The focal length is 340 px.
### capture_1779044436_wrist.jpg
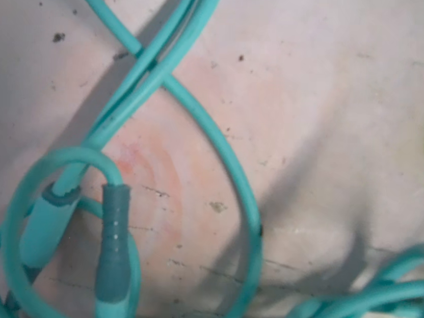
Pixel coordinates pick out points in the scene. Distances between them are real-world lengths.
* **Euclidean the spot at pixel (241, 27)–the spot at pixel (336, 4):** 0.9 inches.
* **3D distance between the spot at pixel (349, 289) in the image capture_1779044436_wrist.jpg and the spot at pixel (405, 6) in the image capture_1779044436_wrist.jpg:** 2.6 inches.
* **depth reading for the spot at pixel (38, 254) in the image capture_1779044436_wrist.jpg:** 3.2 inches.
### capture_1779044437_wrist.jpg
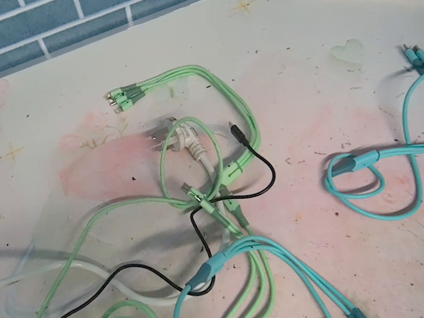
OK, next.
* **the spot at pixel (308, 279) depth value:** 12.0 inches.
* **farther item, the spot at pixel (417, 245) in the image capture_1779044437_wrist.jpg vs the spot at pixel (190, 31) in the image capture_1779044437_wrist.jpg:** The spot at pixel (190, 31) in the image capture_1779044437_wrist.jpg.
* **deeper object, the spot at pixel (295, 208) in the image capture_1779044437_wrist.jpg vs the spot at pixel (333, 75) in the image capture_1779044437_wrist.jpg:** The spot at pixel (333, 75) in the image capture_1779044437_wrist.jpg.
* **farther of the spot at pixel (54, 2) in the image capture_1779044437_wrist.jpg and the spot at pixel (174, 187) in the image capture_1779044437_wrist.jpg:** The spot at pixel (54, 2) in the image capture_1779044437_wrist.jpg.
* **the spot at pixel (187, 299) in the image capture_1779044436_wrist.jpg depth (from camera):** 3.8 inches.
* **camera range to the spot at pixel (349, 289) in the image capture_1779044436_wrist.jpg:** 3.8 inches.
